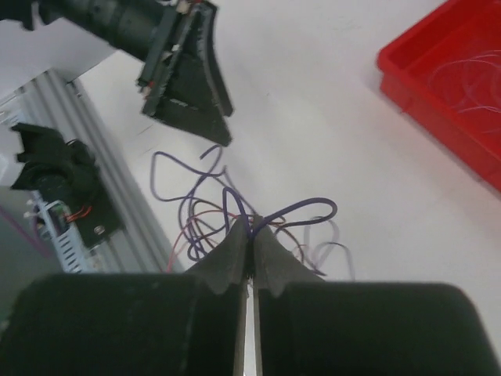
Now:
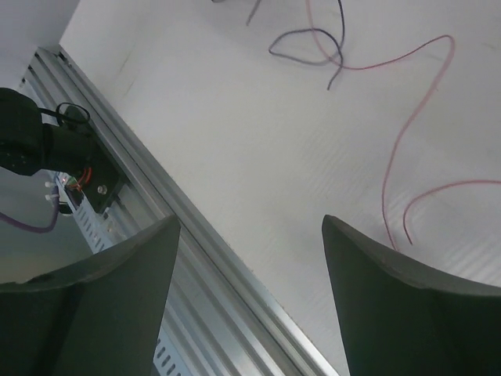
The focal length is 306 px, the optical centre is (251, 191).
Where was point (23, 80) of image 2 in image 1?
[22, 89]
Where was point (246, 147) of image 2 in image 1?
hidden
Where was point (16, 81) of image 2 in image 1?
[14, 87]
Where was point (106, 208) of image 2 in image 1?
[96, 246]
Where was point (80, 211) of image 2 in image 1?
[63, 238]
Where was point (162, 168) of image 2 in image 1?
[161, 229]
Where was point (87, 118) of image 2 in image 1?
[93, 160]
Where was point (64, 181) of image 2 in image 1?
[49, 205]
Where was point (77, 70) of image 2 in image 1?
[92, 110]
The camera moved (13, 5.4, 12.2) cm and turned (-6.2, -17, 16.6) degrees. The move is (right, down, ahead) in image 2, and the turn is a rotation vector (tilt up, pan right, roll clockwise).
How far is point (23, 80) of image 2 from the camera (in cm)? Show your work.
Same point in image 1: (22, 89)
Lens distortion: small
Without the rotation = (22, 89) rotated by (6.2, 17, -16.6) degrees = (116, 121)
Shift in x = 116 - 23 = 93 px
Pixels from centre = 116 - 251 = -135 px
Depth = (focal length * move right - pixels from centre * move ahead) / shift = (306 * 13 - (-135) * 12.2) / 93 = (3978 - (-1647)) / 93 = 5625 / 93 = 60.5 cm
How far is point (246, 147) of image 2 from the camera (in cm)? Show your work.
Same point in image 1: hidden, so can't triangulate
Estimated depth ≈ 32.2 cm
